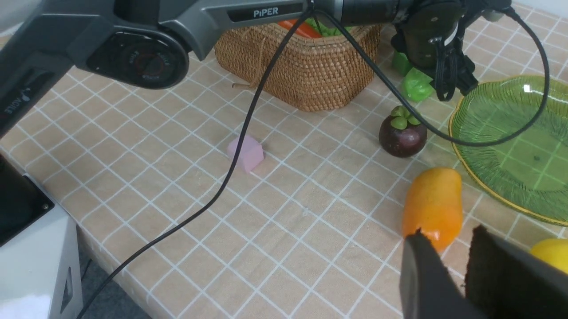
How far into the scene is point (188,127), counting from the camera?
Somewhere near 619 millimeters.

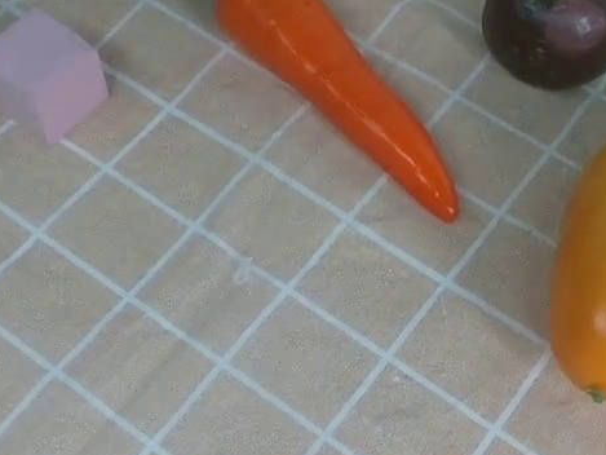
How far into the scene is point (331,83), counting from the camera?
Somewhere near 482 millimeters.

